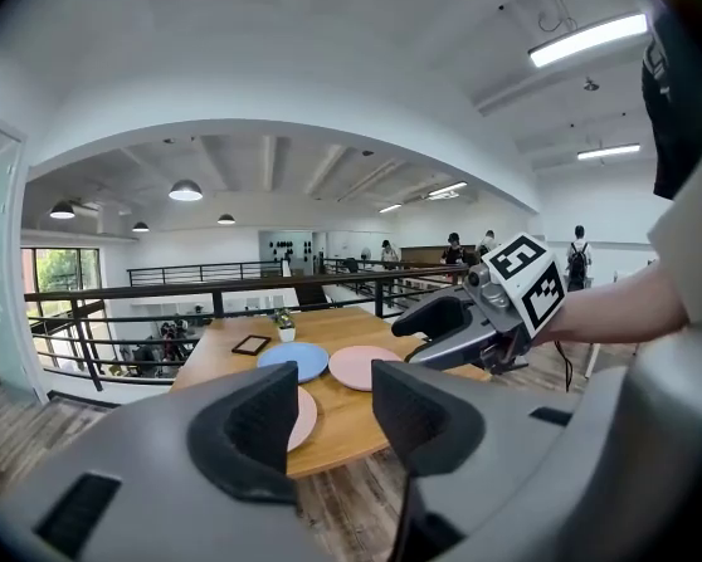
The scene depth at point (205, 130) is 0.88 m.
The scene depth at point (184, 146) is 2.19 m.
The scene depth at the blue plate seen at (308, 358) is 0.65 m.
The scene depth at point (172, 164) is 2.53 m.
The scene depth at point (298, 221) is 5.55 m.
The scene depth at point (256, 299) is 4.84 m.
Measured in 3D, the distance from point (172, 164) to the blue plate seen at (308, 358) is 4.80 m.
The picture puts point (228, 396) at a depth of 0.06 m.
